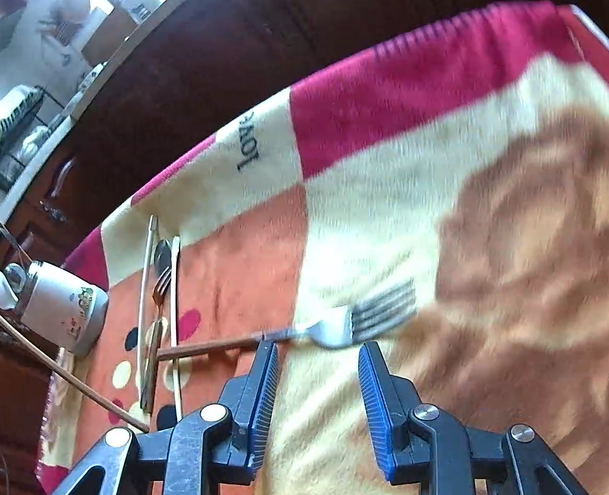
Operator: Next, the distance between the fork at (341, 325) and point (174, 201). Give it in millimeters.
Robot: About 241mm.
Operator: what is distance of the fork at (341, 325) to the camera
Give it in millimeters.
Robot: It's roughly 175mm from the lens.
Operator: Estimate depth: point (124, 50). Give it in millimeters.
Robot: Its depth is about 755mm.
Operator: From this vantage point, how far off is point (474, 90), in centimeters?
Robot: Close to 17.4cm.
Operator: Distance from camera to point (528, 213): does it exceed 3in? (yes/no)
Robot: Yes.
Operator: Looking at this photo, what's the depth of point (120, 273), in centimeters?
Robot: Roughly 38.8cm.
